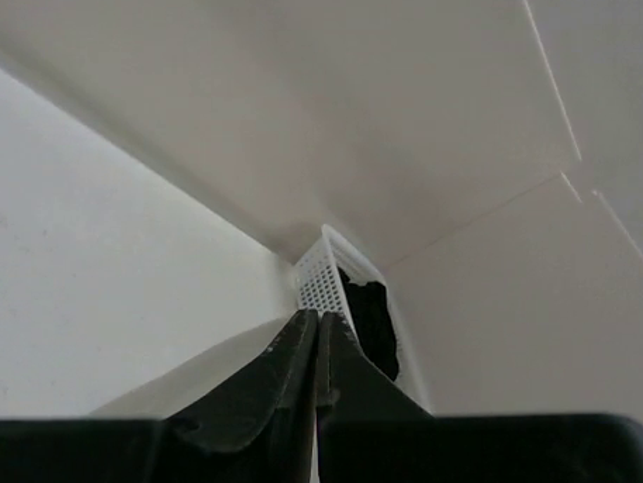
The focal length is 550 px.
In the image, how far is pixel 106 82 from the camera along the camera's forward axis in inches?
26.98

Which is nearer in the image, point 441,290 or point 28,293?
point 28,293

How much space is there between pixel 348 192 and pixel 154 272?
38.6 centimetres

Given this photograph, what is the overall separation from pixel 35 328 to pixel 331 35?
0.475 meters

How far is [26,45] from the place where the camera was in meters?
0.631

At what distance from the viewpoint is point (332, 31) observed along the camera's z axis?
691mm

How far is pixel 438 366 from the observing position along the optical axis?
1009 mm

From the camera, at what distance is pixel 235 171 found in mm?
846

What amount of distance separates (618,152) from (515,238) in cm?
24.3

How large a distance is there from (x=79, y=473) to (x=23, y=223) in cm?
57.3

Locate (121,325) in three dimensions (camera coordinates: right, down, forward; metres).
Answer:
(-0.208, 0.088, 0.574)

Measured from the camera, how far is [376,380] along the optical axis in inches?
3.65

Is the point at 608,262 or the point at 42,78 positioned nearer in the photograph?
the point at 42,78

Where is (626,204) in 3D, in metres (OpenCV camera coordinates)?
(0.643, -0.077, 1.133)

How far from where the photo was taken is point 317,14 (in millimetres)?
669

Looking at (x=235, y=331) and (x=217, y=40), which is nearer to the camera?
(x=217, y=40)

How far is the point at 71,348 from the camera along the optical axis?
0.506 m

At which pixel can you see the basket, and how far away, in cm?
(315, 276), 93.7 cm
